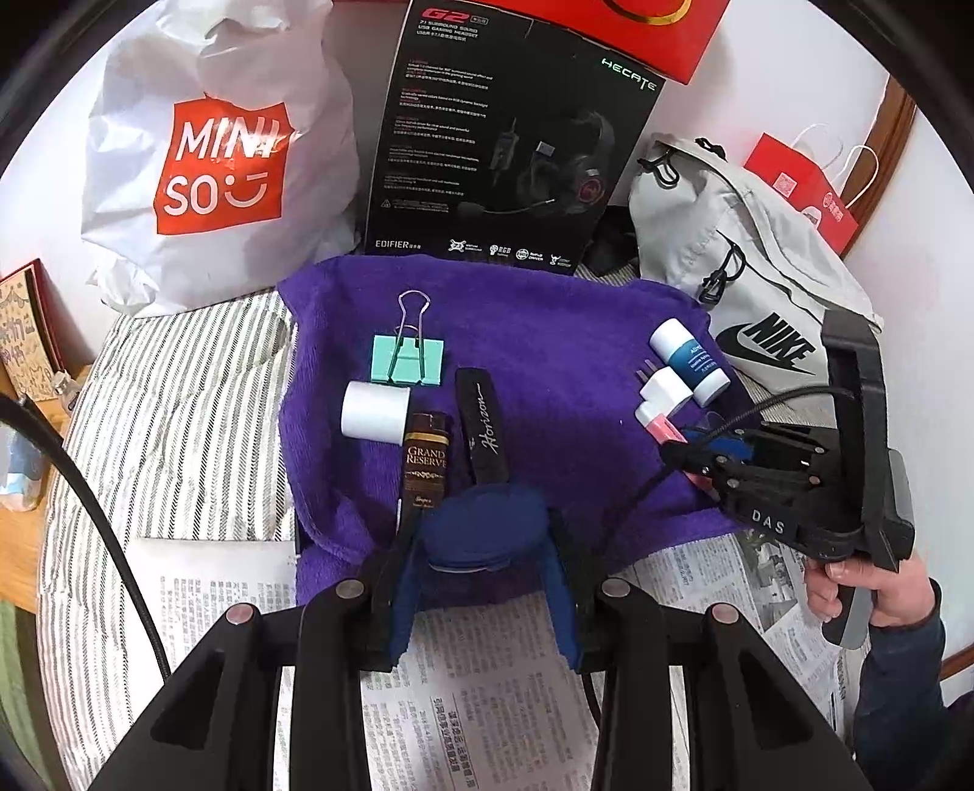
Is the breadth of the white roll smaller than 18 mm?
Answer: No.
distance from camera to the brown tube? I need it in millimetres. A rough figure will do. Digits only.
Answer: 179
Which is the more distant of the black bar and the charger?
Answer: charger
